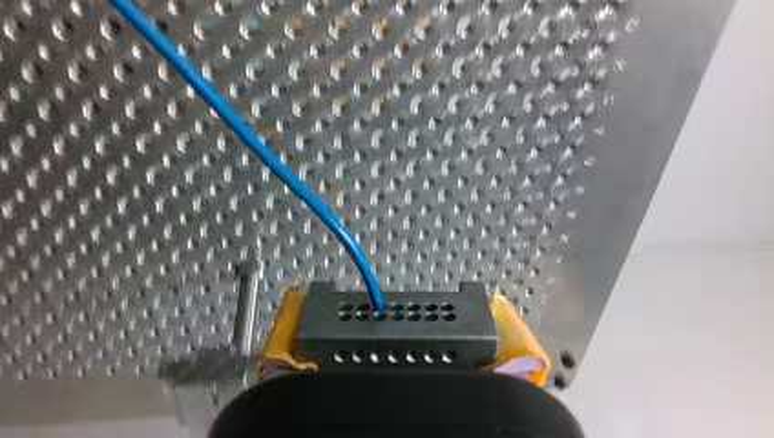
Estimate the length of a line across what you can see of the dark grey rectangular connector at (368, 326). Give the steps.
True size ≈ 4.1 cm
Edge pixels: (300, 326), (493, 326)
Apparent size = 493 - 300 = 193 px
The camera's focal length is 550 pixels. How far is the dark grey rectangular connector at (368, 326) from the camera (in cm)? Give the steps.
Depth = focal length * true size / apparent size = 550 * 4.1 / 193 = 11.7 cm
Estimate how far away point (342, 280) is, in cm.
36.4
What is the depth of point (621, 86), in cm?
29.0
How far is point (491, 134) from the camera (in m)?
0.30
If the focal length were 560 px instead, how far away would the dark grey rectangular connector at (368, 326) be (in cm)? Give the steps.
Depth = focal length * true size / apparent size = 560 * 4.1 / 193 = 11.9 cm
